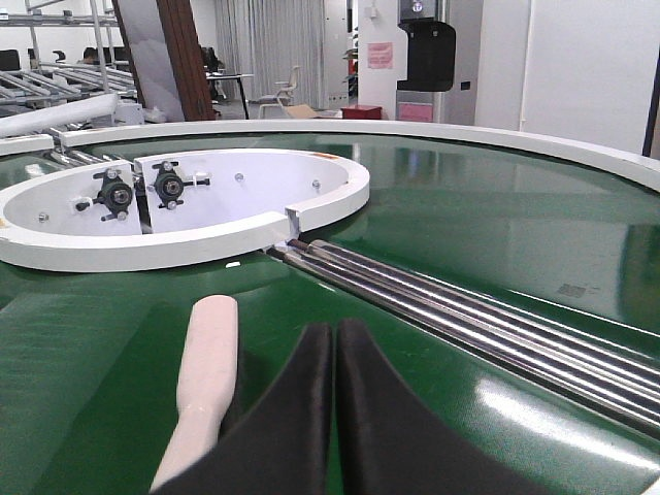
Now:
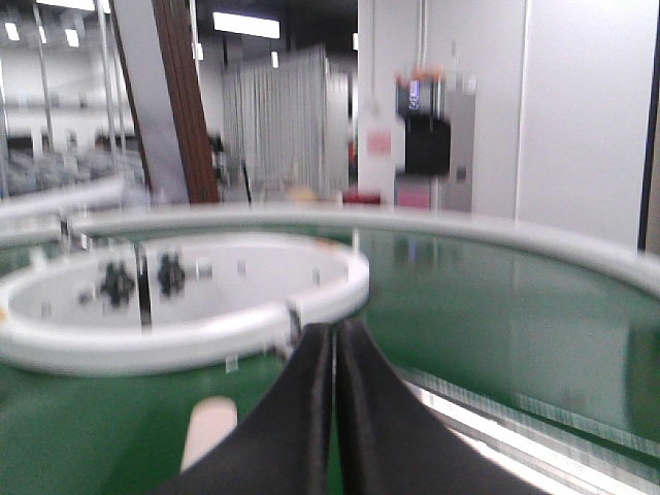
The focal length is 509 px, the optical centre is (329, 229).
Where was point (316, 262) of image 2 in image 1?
[315, 172]
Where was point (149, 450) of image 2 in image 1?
[151, 341]
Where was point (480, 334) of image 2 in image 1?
[478, 234]
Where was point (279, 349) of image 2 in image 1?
[279, 248]
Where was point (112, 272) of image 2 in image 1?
[109, 184]
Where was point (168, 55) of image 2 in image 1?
out of view
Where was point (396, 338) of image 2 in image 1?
[395, 240]
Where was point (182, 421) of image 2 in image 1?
[183, 316]
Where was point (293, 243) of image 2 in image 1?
[291, 153]
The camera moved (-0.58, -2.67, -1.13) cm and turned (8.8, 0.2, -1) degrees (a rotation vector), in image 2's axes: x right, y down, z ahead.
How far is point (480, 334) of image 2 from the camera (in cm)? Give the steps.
Match in image 1: (478, 234)
Lens distortion: small
With the camera's turn undone = (478, 234) rotated by (-8.8, -0.2, 1) degrees = (477, 316)
Parallax in y = 316 − 334 = -18 px
Pixels from centre = 316 − 229 = 87 px
Depth = (focal length × move down − pixels from centre × move ahead) / parallax = (509 × (-2.67) − 87 × (-1.13)) / (-18) = (-1359.03 − (-98.31)) / (-18) = -1260.72 / (-18) = 70.0 cm
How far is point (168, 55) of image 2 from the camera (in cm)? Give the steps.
Match in image 1: out of view, so can't triangulate
Estimated depth ≈ 191.2 cm
